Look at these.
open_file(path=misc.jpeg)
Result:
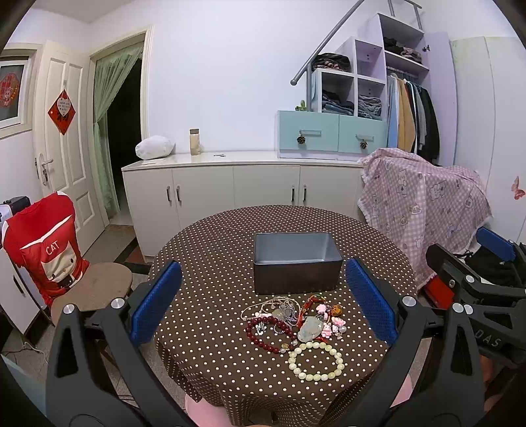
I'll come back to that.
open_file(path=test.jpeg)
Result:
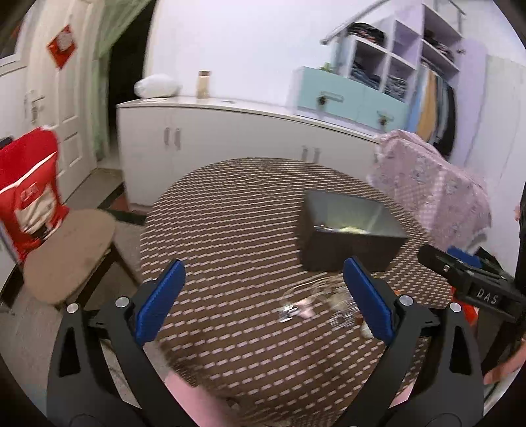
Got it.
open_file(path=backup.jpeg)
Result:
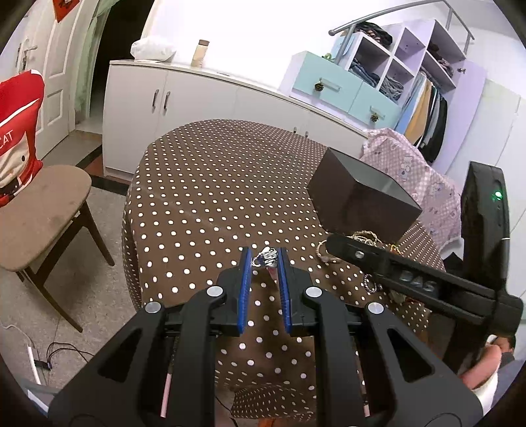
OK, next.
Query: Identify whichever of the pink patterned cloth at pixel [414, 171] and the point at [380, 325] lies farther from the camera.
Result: The pink patterned cloth at pixel [414, 171]
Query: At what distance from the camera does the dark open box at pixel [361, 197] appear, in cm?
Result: 19.3 cm
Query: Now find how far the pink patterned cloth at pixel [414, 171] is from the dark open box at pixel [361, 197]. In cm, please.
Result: 85.1 cm
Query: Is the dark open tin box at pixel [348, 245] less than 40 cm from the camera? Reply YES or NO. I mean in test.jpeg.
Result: YES
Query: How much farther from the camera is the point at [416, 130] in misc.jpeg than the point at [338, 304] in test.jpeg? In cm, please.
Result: 82.9 cm
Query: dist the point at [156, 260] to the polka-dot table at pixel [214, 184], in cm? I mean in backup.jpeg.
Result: 11.0 cm
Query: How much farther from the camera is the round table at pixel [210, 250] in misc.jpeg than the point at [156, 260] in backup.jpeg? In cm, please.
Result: 31.4 cm
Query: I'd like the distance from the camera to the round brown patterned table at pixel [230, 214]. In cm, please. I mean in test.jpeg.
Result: 31.1 cm
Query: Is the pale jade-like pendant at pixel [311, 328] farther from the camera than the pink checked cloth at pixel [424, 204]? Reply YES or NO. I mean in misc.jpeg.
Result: NO
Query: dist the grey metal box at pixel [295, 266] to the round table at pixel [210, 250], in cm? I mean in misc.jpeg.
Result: 21.9 cm
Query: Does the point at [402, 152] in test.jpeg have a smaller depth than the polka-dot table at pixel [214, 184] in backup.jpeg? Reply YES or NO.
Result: NO
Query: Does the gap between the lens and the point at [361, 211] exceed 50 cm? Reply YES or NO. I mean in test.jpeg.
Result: NO
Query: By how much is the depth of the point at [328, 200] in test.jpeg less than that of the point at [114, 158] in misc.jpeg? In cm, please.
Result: 169.8 cm
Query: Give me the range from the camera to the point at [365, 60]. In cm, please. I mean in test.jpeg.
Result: 103.9 cm
